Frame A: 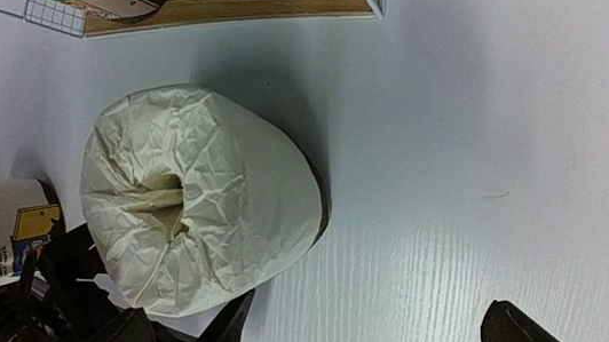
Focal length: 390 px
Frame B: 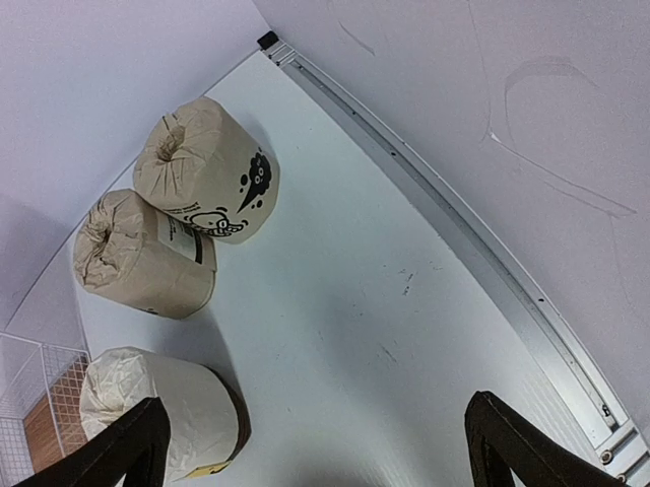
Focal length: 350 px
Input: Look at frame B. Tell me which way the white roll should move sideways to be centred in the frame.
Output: right
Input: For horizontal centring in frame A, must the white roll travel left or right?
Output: right
